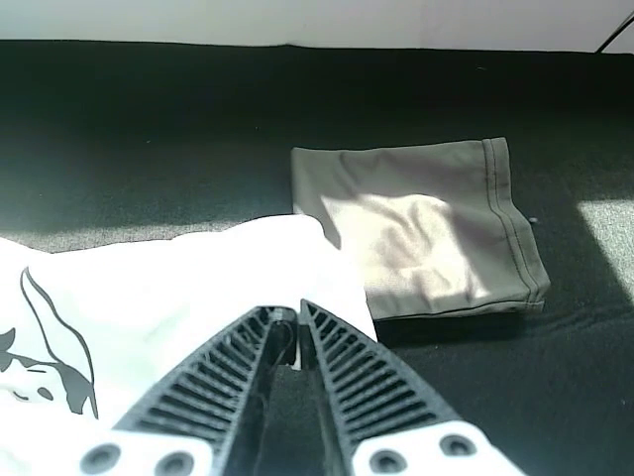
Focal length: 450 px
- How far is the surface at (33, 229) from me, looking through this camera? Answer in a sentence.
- The surface at (33, 229) has a depth from the camera of 32.9 cm.
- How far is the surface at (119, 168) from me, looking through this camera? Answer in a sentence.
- The surface at (119, 168) has a depth from the camera of 35.9 cm.
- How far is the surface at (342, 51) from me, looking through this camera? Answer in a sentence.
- The surface at (342, 51) has a depth from the camera of 44.2 cm.
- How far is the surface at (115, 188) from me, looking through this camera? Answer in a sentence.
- The surface at (115, 188) has a depth from the camera of 35.0 cm.
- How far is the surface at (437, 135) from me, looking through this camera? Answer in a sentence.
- The surface at (437, 135) has a depth from the camera of 41.1 cm.
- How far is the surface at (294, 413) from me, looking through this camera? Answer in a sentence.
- The surface at (294, 413) has a depth from the camera of 29.3 cm.
